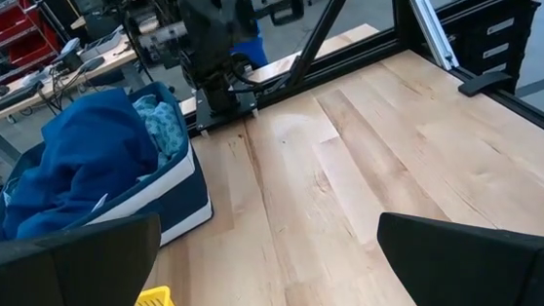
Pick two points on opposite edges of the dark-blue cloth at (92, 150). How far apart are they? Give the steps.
Physical span ≈ 20.9 cm
Opposite edges: (7, 204), (142, 120)
Span in pixels = √((142 − 7)² + (204 − 120)²) = 159 px
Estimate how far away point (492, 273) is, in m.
0.068
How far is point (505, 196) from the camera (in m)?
0.321
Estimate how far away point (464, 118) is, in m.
0.416
